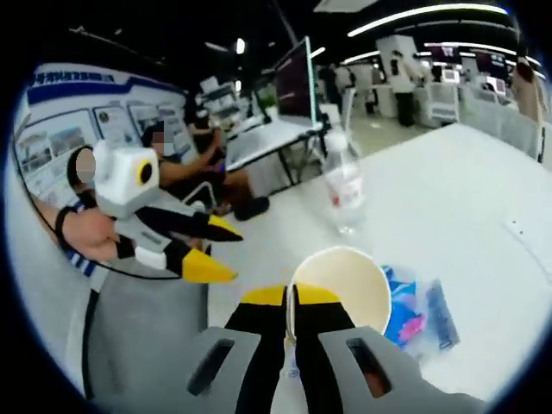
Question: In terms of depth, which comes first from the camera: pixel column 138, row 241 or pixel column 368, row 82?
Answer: That would be pixel column 138, row 241.

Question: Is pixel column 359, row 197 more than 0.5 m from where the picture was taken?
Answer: No.

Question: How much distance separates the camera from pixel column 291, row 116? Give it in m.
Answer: Estimated at 0.55 m.

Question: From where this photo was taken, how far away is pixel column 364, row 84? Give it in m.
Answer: Somewhere near 3.12 m.

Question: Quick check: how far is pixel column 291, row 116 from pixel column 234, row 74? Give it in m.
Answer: It's about 3.99 m.

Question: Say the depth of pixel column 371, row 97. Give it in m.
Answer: Roughly 3.20 m.

